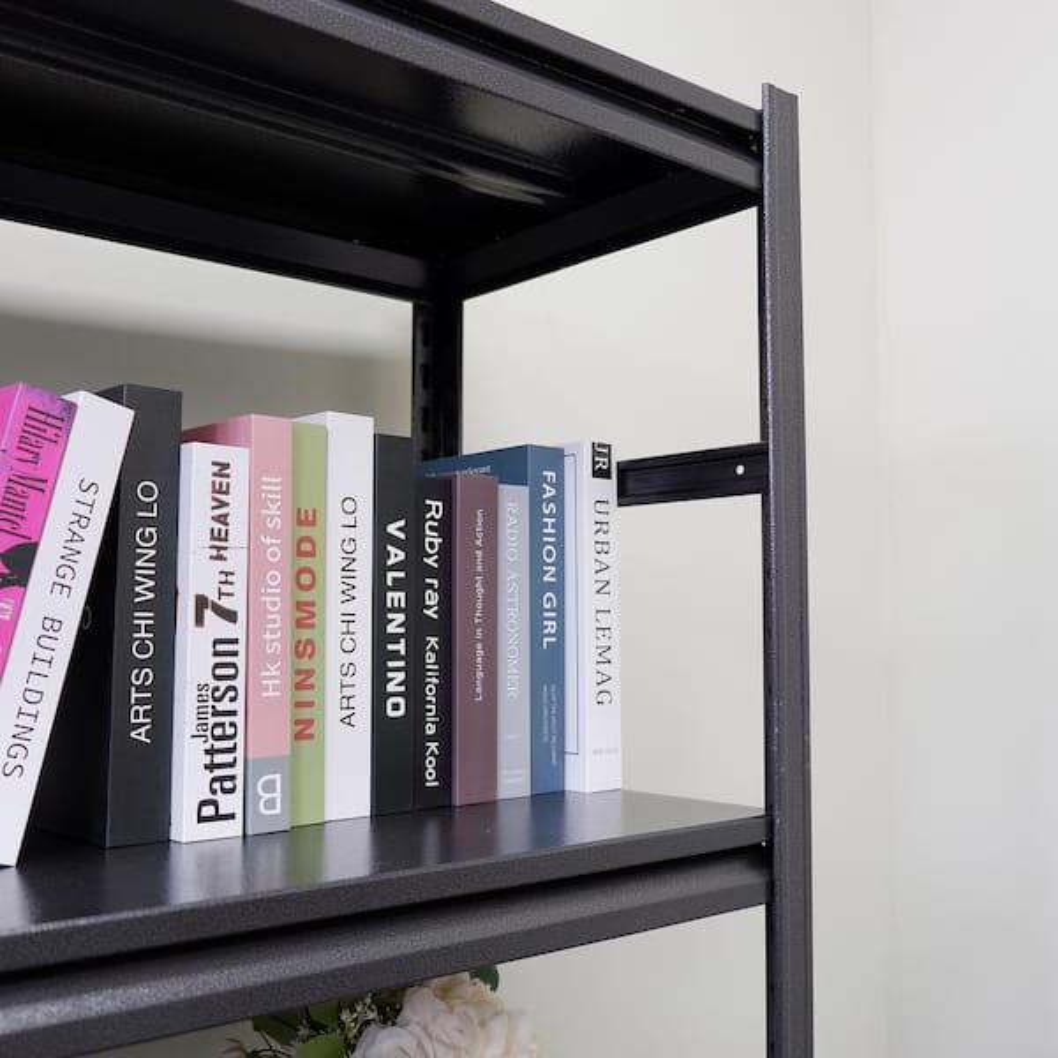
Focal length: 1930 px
Operator: From this vantage point, how far off is the book at pixel (x=126, y=653)?
Robot: approximately 1045 millimeters
Operator: What's the depth to pixel (x=420, y=582)?
Robot: approximately 1182 millimeters
Operator: Where along the depth axis is the blue book spine at pixel (x=542, y=589), counting from the camera?
Robot: approximately 1242 millimeters
Operator: what is distance of the mauve book spine at pixel (x=473, y=637) to the camera
Robot: approximately 1201 millimeters
